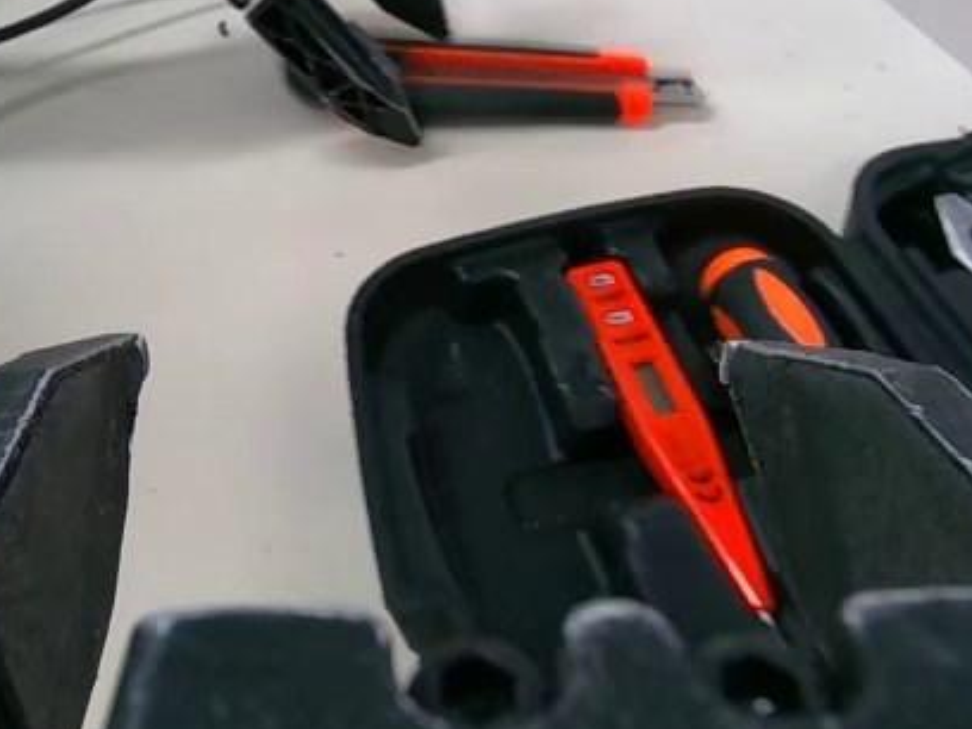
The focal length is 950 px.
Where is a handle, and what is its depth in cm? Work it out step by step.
Pixel: (754, 294)
Endpoints: (702, 288), (809, 298)
Apparent size = √((809 − 702)² + (298 − 288)²) = 107 px
Actual size ≈ 2.7 cm
Depth = focal length × actual size / apparent size = 950 × 2.7 / 107 = 24.0 cm
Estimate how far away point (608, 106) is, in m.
0.331
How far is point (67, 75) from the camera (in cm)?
38.8
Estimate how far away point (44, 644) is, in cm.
7.0
